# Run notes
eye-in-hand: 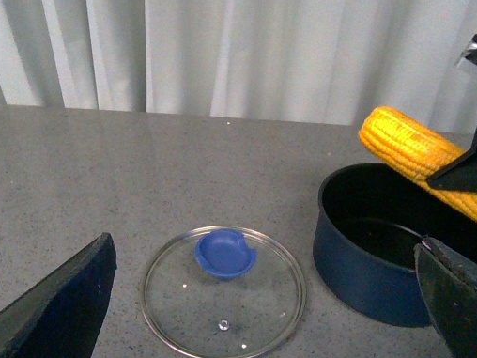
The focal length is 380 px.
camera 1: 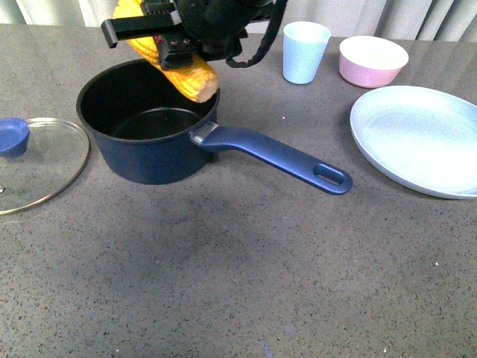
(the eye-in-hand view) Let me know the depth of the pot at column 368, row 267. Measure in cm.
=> 32.7
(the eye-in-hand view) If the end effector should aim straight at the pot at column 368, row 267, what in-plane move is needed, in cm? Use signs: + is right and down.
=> [11.5, 16.7]
